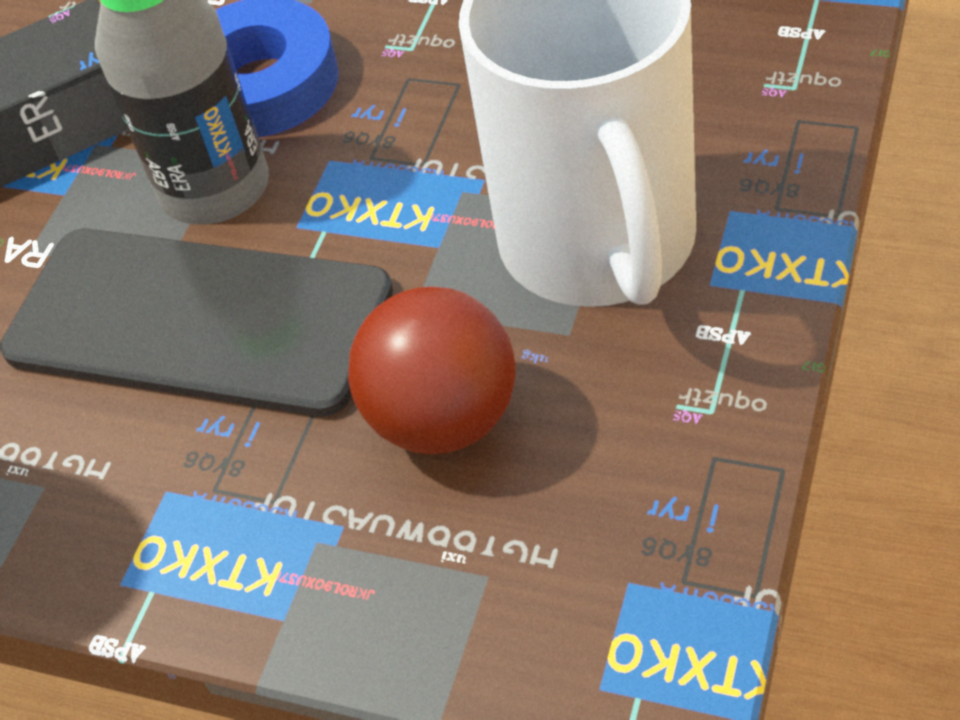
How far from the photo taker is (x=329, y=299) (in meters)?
0.570

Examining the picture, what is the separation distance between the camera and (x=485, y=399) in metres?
0.497

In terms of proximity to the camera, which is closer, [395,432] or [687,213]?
[395,432]

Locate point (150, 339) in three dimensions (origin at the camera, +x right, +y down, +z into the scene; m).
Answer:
(-0.123, -0.008, 0.569)

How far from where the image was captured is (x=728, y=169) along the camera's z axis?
596 mm

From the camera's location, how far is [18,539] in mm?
530

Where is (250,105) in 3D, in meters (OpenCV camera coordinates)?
(-0.095, -0.105, 0.629)

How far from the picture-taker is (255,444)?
0.542m

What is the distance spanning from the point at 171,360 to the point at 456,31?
8.20 inches

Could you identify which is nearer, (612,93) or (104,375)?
(612,93)

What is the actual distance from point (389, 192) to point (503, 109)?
123 millimetres

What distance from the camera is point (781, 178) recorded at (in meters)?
0.590

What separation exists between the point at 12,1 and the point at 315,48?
0.177 meters

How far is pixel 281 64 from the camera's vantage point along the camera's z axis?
0.641 metres

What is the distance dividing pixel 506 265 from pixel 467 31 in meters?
0.105

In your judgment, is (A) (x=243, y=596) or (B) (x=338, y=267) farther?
(B) (x=338, y=267)

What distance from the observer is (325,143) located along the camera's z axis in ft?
2.084
